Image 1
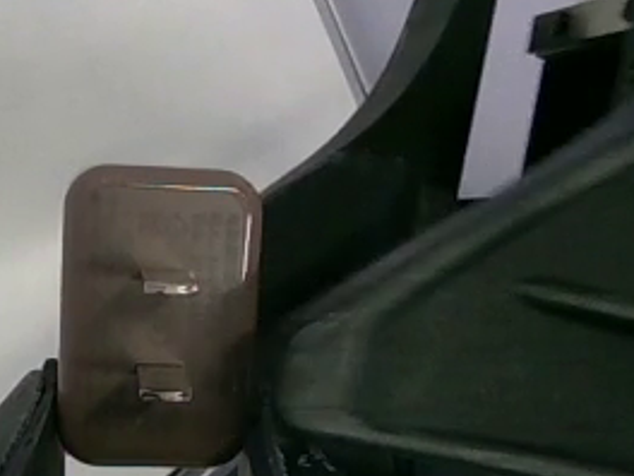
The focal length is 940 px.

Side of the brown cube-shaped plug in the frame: left.
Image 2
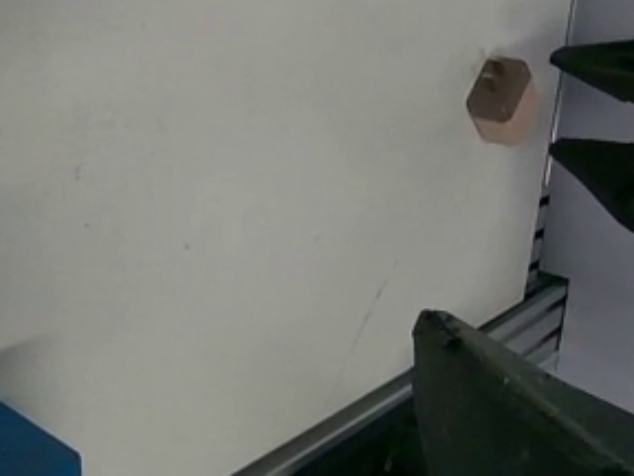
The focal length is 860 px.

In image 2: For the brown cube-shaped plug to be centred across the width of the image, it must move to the left.
